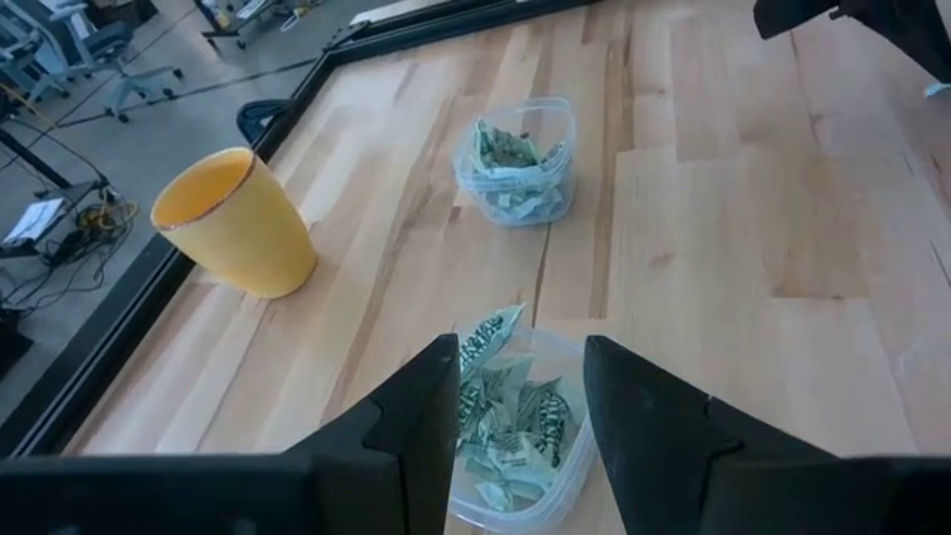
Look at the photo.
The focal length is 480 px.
Which way should I jog the tool to line it up with the black frame rail located at (x=40, y=425), left or right? Reply in plain English.
My answer: left.
If we only count the gripper's forward direction, how far is the black frame rail located at (x=40, y=425) from the fingertips? I need it in inches. Reply in plain English.
About 8.2 in along the axis.
Up or down from the gripper's aim in the wrist cam: how far to the black frame rail located at (x=40, y=425)? I need it in inches. Reply in plain English.
Target offset 7.2 in down.
